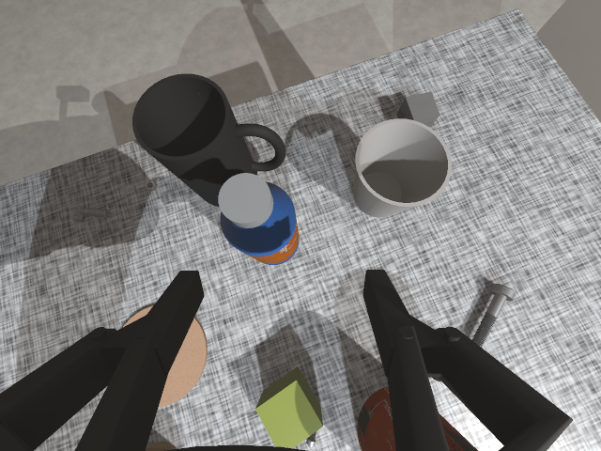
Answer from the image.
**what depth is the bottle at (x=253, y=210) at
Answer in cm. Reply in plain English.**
The distance from the camera to the bottle at (x=253, y=210) is 15.1 cm.

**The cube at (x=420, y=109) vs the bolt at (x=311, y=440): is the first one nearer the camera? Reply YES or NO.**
NO

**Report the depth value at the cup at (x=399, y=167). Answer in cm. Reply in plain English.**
The cup at (x=399, y=167) lies at roughly 28.0 cm from the camera.

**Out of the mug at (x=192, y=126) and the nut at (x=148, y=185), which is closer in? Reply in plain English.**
Comparing the mug at (x=192, y=126) and the nut at (x=148, y=185), the smaller distance from the camera belongs to the mug.

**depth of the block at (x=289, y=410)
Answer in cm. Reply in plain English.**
The photo places the block at (x=289, y=410) at a depth of 21.7 cm.

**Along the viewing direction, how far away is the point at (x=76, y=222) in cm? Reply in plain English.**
The depth at the point at (x=76, y=222) is 29.8 cm.

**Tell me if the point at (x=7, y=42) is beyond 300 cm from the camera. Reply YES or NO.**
NO

